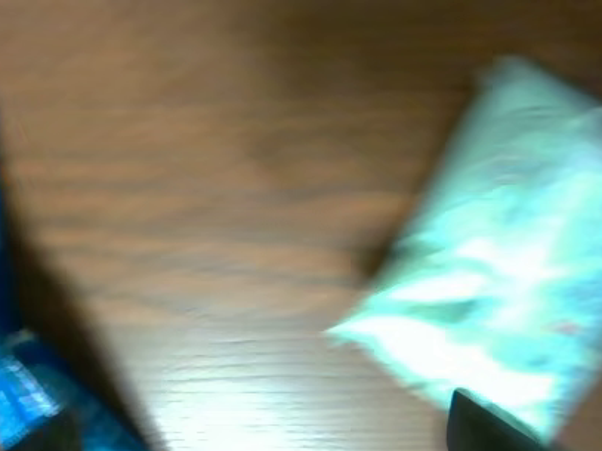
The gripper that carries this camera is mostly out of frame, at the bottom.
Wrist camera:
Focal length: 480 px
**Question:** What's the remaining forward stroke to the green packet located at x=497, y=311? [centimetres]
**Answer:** 7.8 cm

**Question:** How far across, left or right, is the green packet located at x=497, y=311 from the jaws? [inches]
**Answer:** 3.5 in right

